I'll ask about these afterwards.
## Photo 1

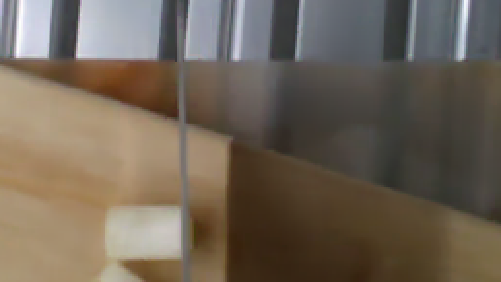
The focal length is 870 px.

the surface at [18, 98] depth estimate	293 mm
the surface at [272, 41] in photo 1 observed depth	315 mm
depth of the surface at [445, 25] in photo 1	317 mm
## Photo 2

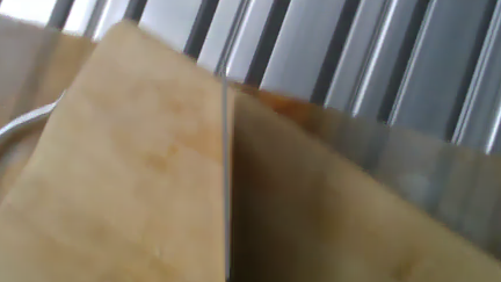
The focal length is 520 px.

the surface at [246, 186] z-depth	238 mm
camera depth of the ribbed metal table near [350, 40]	308 mm
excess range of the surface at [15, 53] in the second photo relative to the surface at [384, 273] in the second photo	66 mm
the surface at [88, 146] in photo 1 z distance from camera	293 mm
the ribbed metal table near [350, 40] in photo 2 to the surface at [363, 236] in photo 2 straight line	126 mm
